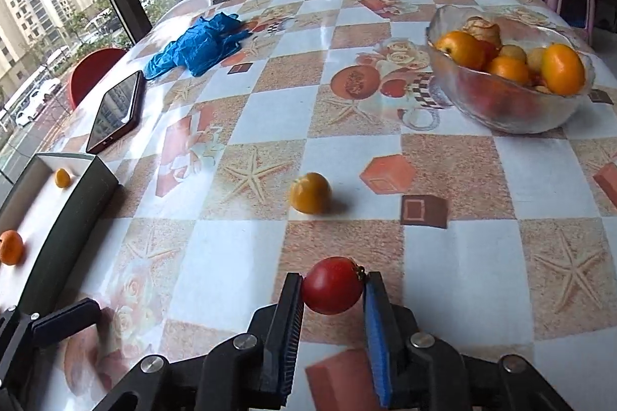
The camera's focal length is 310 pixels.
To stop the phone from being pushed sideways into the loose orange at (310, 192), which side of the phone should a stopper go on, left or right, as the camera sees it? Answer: Right
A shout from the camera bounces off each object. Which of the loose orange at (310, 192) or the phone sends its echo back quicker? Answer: The loose orange
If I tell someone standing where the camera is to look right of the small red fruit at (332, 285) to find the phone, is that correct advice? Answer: No
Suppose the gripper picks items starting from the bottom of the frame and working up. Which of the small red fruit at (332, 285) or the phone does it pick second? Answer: The phone
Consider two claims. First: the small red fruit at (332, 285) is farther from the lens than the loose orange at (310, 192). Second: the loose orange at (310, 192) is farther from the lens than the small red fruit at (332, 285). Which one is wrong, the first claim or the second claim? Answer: The first claim
